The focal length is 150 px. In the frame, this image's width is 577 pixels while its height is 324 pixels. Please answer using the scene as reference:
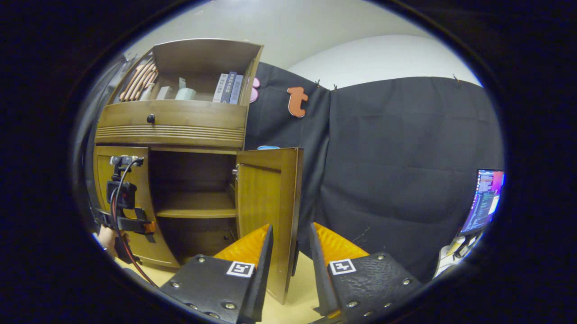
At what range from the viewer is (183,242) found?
0.38 m

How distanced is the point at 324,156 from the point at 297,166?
2.320ft

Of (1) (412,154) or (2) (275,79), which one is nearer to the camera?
(1) (412,154)

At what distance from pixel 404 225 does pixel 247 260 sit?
62.5 cm

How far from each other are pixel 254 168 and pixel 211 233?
533 mm

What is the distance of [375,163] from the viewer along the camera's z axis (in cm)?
56.8

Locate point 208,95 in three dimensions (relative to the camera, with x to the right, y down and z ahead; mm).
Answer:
(-340, -333, 475)

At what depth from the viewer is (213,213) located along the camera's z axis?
0.29 m

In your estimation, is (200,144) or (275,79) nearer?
(200,144)

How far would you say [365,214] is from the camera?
0.54m

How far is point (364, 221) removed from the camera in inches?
20.97

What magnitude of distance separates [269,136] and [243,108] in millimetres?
380

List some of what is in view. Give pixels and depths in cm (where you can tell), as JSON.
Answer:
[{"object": "dark knob", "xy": [150, 118]}, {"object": "top shelf", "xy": [205, 85], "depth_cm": 46.7}, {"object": "pale floor", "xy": [302, 288]}, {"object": "ribbed drawer", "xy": [171, 121], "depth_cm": 22.2}]

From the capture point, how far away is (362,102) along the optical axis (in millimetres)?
693

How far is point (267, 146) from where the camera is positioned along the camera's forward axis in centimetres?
66.9

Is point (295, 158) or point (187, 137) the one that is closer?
point (295, 158)

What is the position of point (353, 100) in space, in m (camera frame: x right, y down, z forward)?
(0.398, -0.455, 0.744)

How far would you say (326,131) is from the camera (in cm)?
82.5
